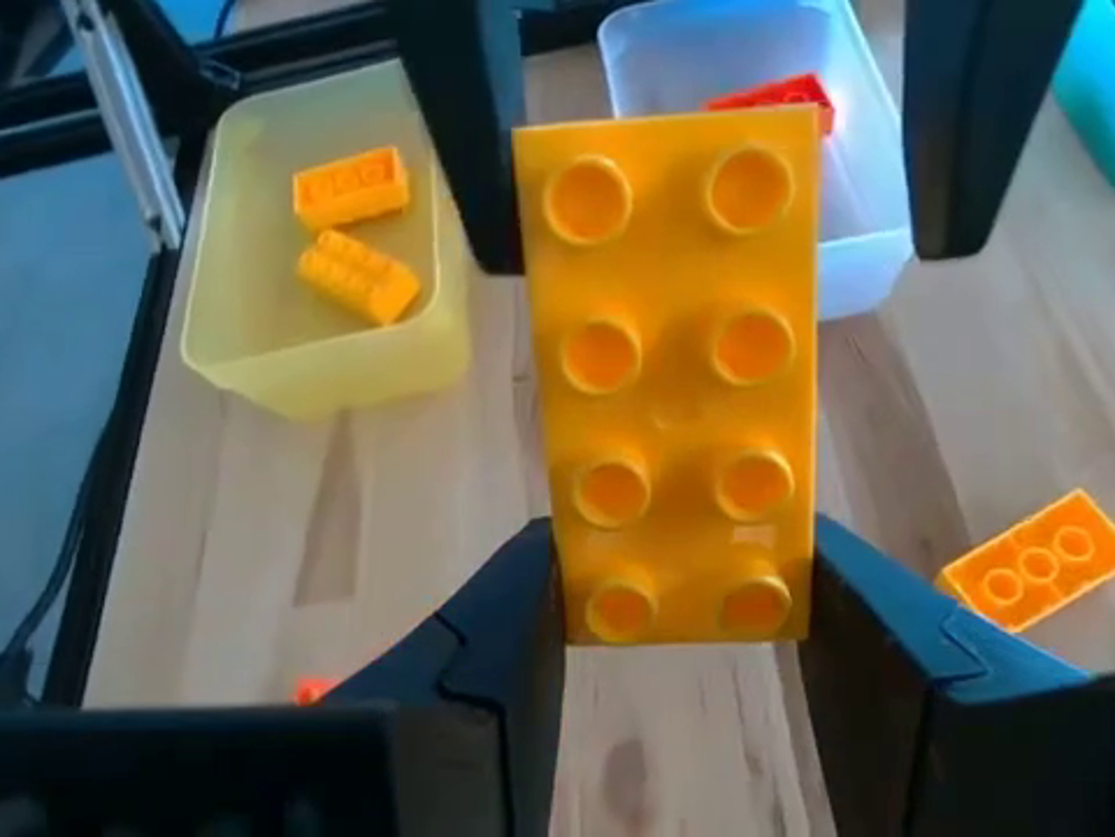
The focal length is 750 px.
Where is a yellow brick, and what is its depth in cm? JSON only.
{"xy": [665, 198], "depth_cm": 7.9}
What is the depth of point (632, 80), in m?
0.424
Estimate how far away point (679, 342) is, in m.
0.084
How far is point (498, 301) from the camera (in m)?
0.411
